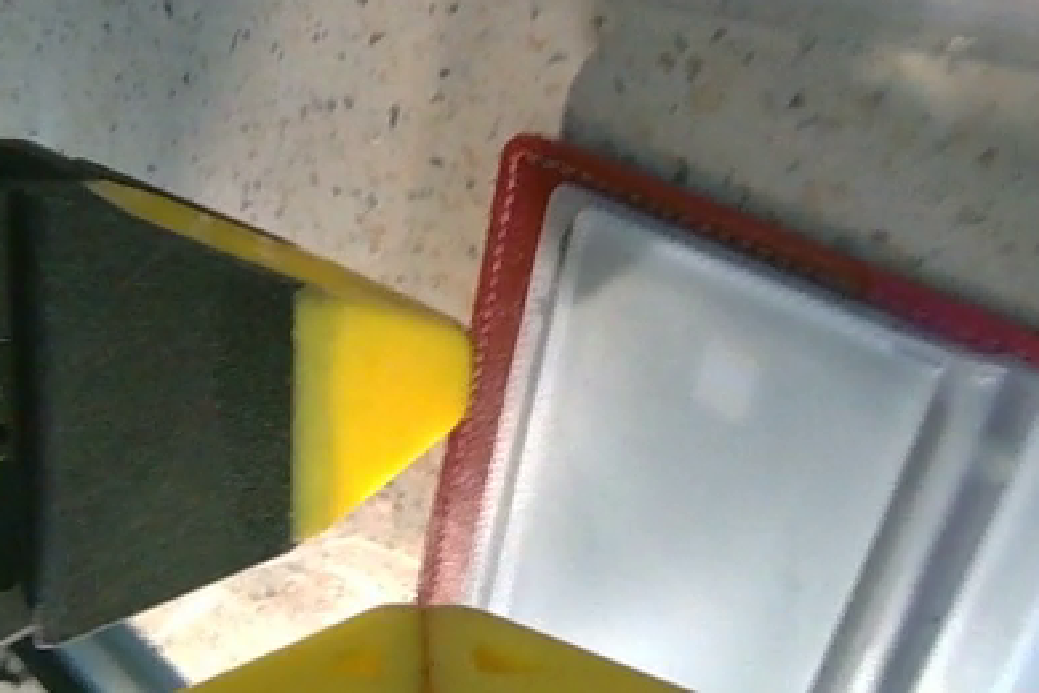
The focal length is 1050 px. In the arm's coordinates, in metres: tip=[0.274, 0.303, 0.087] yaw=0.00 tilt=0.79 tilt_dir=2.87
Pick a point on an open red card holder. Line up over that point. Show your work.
Open red card holder: at (731, 422)
Where the gripper would land: (782, 429)
Error right in the image ~ -0.007 m
Error up in the image ~ -0.001 m
Image right, in the arm's axes = (cos(yaw), sin(yaw)) = (cos(0.00), sin(0.00)) = (1.000, 0.000)
Image up, in the arm's axes = (-sin(yaw), cos(yaw)) = (0.000, 1.000)
Move = error right * image right + error up * image up = -0.007 * (1.000, 0.000) + (-0.001) * (0.000, 1.000) = (-0.007, -0.001) m
Target = tip + move = (0.274, 0.303) + (-0.007, -0.001) = (0.267, 0.302) m
Distance to move = sqrt((-0.007)**2 + (-0.001)**2) = 0.007 m
Lined up before moving (within 0.02 m)? 0.007 < 0.02, so yes
